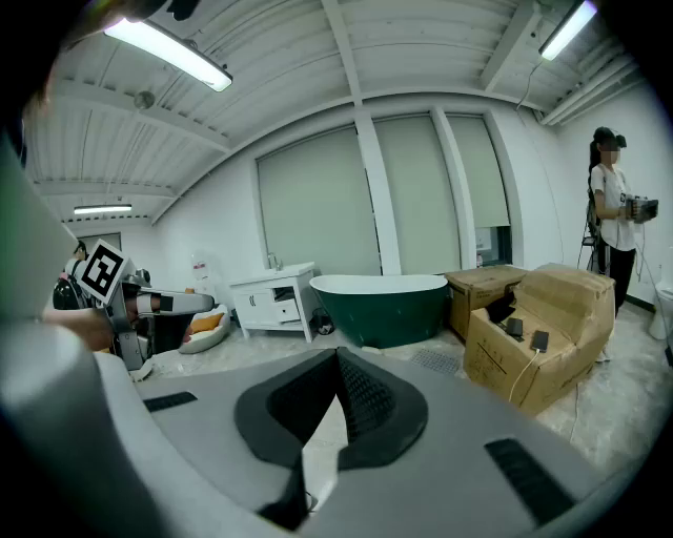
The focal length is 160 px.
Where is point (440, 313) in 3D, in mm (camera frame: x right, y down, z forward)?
(897, 386, 1230)

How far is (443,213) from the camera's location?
1605 millimetres

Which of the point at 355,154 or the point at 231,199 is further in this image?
the point at 231,199

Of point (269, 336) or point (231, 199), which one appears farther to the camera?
point (231, 199)

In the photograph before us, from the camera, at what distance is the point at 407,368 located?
74 millimetres

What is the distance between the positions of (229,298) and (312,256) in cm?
166.3

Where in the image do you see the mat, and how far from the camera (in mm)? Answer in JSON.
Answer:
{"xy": [437, 360], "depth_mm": 992}

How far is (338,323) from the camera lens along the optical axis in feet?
4.42

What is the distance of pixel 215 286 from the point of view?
2.40 meters

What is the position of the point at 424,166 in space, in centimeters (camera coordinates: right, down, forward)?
(102.9, -122.5, 156.1)

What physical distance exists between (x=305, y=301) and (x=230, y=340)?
1.25 m

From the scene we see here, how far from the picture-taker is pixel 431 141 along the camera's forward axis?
4.852ft

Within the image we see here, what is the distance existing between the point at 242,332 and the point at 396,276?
2.19 metres

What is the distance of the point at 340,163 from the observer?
1800mm

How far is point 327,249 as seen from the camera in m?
2.02

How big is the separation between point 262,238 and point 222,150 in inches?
58.51

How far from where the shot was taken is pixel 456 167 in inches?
52.93
